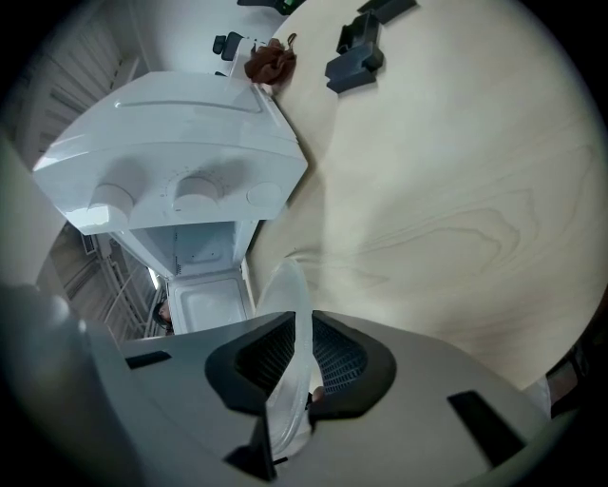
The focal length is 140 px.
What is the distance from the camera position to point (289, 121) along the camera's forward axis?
6.66 inches

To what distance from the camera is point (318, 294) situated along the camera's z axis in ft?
0.530

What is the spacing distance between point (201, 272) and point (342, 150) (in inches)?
18.21

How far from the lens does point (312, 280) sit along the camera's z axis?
6.63 inches

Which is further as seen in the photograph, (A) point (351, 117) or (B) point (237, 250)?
(B) point (237, 250)

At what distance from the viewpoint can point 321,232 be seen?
14.8cm

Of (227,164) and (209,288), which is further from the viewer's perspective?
(209,288)

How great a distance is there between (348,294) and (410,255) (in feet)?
0.222

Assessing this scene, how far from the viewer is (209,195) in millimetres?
95

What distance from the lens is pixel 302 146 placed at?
15.4 cm

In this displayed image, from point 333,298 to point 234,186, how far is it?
14.5 centimetres

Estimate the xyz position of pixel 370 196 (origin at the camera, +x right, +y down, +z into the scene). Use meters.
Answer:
(0.050, -0.034, 0.099)

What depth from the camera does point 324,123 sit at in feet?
0.397

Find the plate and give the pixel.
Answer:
(302, 333)

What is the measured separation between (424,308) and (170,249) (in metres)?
0.533

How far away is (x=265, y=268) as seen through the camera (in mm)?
306

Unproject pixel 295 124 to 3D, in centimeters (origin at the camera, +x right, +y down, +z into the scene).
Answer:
(-0.9, -15.5, 15.8)
